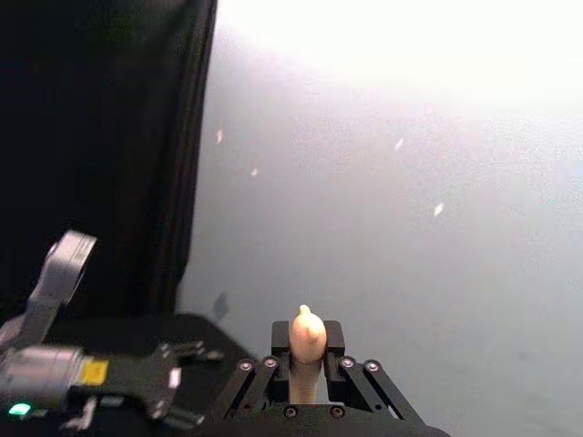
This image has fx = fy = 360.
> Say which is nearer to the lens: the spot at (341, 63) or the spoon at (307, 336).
the spoon at (307, 336)
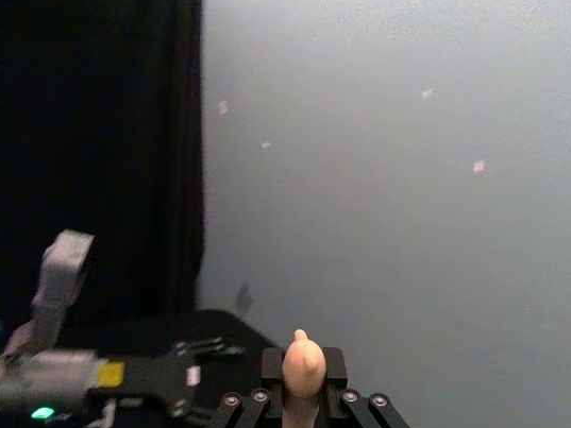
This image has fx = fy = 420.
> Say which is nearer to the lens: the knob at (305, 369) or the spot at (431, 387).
the knob at (305, 369)
